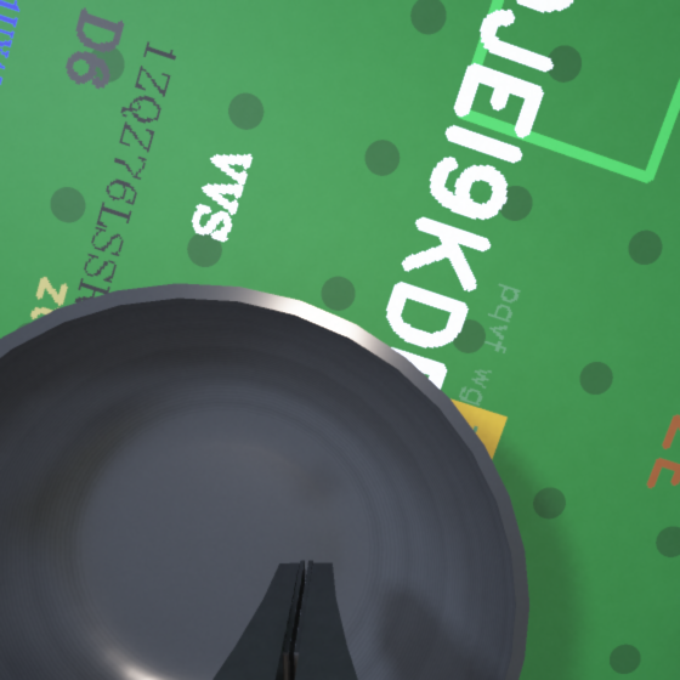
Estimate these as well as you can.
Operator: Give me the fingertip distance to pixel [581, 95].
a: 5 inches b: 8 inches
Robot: a
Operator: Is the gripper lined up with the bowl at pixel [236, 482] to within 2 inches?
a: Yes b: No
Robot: a
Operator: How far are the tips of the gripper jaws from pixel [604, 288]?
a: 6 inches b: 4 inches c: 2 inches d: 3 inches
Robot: b
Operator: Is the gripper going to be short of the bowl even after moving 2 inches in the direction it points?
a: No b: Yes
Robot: a
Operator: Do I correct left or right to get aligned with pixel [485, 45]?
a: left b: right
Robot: b
